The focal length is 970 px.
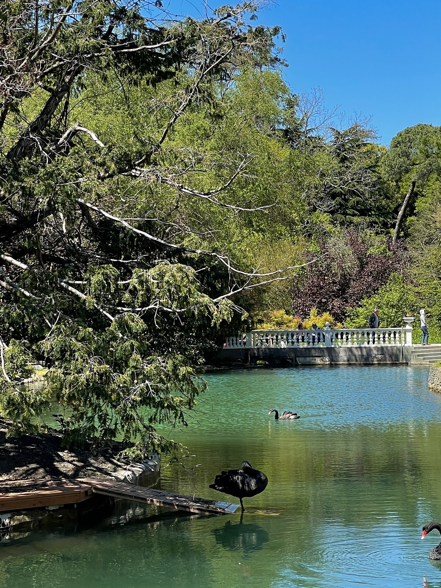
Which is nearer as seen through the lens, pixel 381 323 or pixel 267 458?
pixel 267 458

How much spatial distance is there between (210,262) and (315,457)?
5.05 m

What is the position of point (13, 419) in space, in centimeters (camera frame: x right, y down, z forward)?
(-259, 157, 1214)

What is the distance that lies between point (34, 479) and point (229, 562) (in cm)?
336

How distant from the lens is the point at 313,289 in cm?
4892

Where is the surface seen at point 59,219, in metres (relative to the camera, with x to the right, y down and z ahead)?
(-2.30, -1.07, 13.86)

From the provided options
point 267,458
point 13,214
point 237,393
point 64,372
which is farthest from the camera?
point 237,393

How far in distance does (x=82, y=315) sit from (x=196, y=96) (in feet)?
12.8

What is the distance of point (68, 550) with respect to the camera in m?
10.9

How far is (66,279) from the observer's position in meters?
12.7

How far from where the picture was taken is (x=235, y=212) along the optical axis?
31.0 m

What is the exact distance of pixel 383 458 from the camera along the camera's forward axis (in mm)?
16978

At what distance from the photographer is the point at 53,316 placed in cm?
1173

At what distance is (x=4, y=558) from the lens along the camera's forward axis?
1054 cm

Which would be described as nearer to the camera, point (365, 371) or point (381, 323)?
point (365, 371)

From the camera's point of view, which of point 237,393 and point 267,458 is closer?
point 267,458

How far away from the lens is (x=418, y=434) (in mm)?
19870

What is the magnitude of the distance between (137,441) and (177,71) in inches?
237

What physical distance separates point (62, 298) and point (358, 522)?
457 centimetres

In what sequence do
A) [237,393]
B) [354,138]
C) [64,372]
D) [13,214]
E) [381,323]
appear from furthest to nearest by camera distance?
[354,138], [381,323], [237,393], [13,214], [64,372]

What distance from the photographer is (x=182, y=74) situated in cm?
1648

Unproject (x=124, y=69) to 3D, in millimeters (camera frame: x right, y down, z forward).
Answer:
(-1491, -3494, 15016)

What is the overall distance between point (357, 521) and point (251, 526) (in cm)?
133
